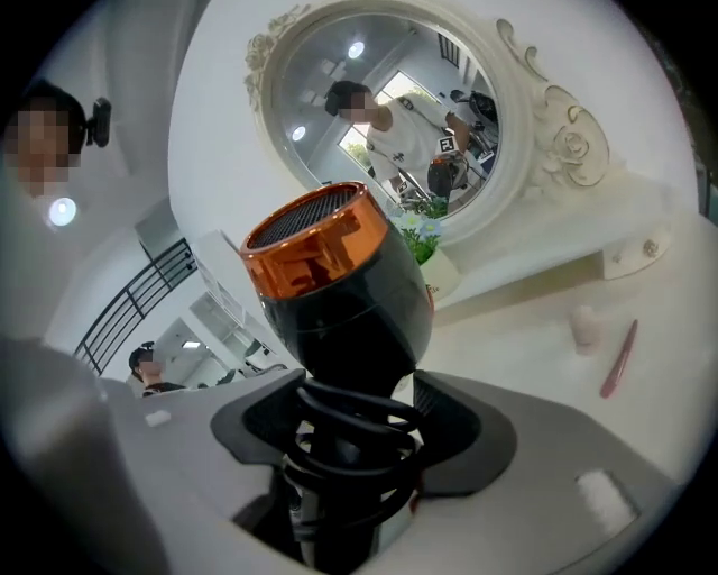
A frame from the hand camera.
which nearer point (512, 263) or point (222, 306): point (512, 263)
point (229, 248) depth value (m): 1.119
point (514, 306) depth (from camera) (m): 0.265
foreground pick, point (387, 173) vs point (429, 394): point (429, 394)
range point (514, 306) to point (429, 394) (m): 0.329
